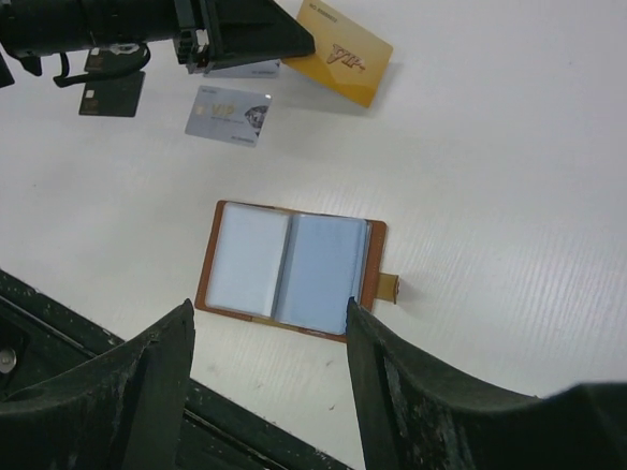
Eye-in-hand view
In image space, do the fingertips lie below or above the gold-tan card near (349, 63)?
below

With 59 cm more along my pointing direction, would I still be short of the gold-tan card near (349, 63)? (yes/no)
no

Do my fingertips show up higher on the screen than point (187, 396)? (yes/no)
yes

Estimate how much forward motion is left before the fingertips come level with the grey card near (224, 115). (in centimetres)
29.9 cm

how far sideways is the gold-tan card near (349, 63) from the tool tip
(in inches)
right by 2.3 in

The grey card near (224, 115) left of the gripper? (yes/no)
yes

